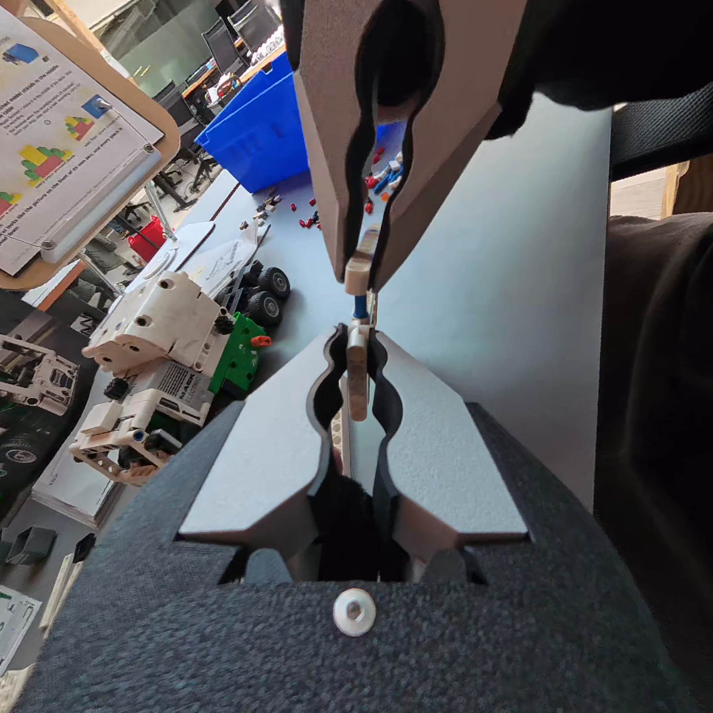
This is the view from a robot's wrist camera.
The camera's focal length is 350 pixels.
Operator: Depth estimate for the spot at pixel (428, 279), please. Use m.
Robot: Close to 0.245 metres.
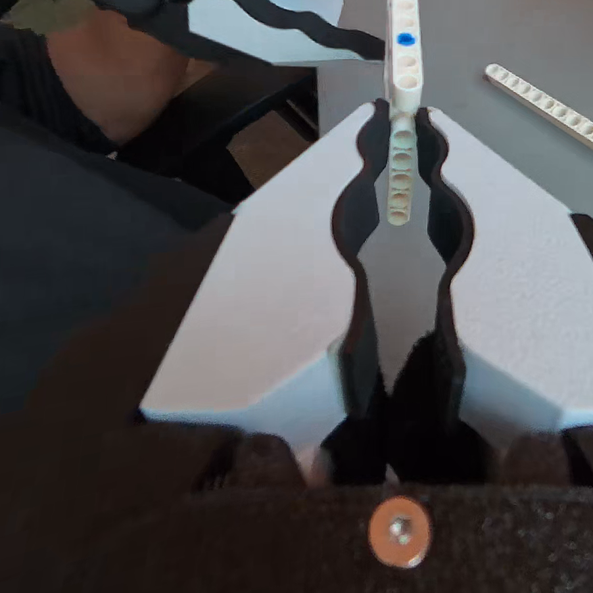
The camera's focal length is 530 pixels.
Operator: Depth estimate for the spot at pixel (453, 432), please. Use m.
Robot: Close to 0.193 metres.
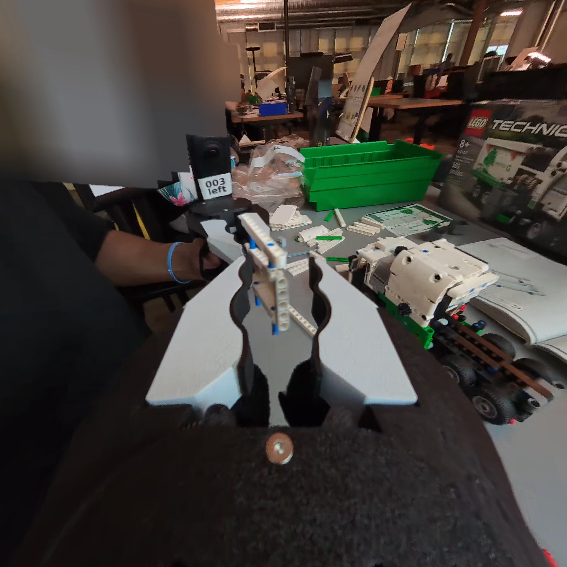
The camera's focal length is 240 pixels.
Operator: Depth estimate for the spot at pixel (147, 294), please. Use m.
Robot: Close to 0.447 metres.
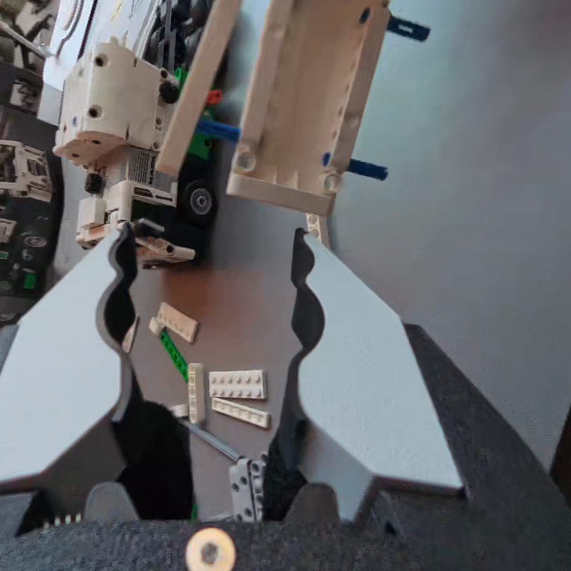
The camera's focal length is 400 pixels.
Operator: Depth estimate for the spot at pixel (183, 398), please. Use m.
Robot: Close to 0.283 metres.
